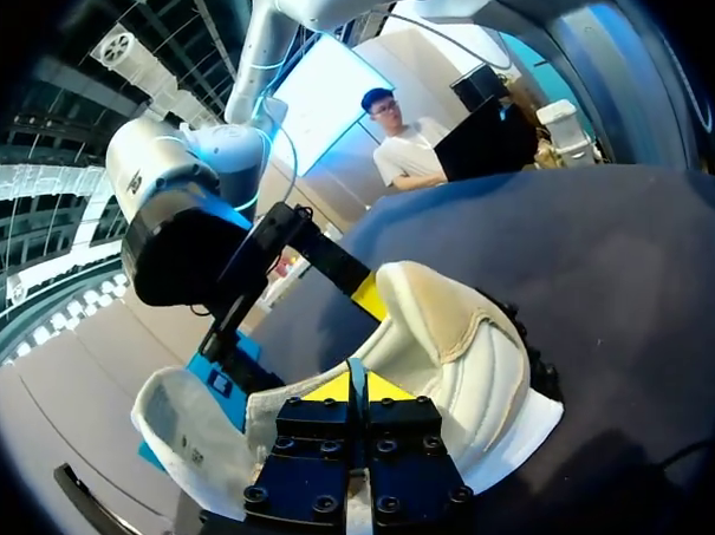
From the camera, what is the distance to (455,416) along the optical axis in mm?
73

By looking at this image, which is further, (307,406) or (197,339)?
(197,339)

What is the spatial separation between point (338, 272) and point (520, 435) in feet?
0.45

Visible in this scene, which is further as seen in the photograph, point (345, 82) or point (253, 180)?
point (345, 82)

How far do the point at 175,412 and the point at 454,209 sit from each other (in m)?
0.45

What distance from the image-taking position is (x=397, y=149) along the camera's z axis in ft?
4.20

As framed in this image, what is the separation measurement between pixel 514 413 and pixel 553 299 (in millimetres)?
115

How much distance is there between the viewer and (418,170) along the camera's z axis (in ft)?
4.11

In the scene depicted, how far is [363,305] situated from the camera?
0.14m

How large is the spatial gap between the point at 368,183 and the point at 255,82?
1.67m

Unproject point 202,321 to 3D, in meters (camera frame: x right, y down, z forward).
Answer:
(-1.596, 0.542, 2.175)

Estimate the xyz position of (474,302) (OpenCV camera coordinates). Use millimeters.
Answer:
(45, 13, 87)

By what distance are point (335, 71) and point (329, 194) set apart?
3.520 feet

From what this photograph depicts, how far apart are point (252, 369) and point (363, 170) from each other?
2.02 m

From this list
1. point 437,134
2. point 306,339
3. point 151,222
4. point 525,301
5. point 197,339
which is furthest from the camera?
point 197,339

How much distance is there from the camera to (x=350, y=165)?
6.476 feet

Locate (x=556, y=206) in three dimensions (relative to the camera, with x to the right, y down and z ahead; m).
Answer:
(0.221, -0.072, 0.208)

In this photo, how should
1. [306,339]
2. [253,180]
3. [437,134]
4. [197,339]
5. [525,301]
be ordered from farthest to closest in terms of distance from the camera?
[197,339]
[437,134]
[306,339]
[253,180]
[525,301]

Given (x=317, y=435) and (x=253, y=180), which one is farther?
(x=253, y=180)

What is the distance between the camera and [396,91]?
1854 mm

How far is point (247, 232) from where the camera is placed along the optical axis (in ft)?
0.52

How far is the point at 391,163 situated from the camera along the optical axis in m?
1.32

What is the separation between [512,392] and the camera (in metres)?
0.07
